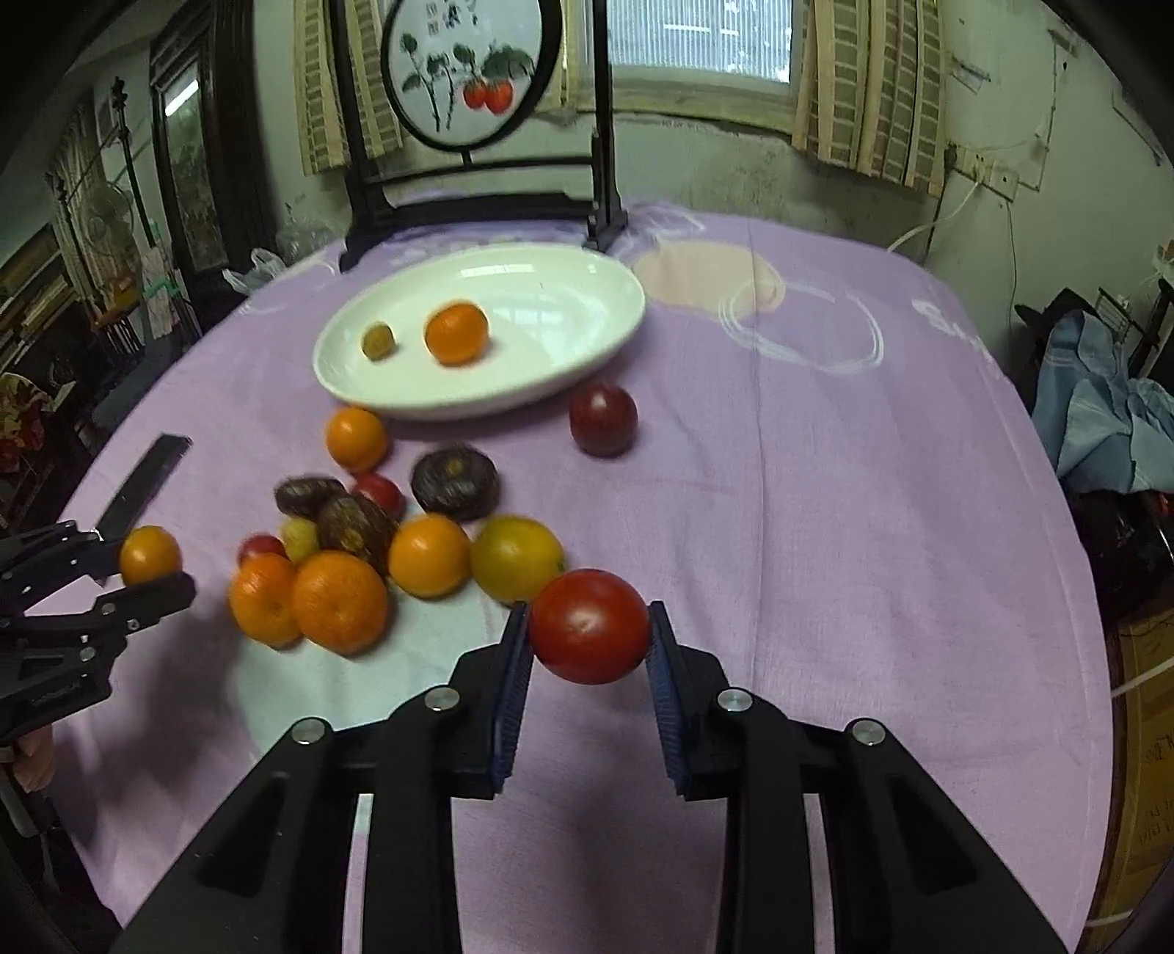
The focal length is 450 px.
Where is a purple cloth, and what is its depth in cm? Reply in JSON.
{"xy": [844, 514], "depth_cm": 21.5}
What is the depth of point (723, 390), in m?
0.28
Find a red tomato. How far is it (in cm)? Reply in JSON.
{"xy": [589, 626], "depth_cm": 10.3}
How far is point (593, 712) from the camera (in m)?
0.17
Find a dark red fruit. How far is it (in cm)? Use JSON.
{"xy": [604, 420], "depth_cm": 23.3}
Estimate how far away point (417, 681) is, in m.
0.17
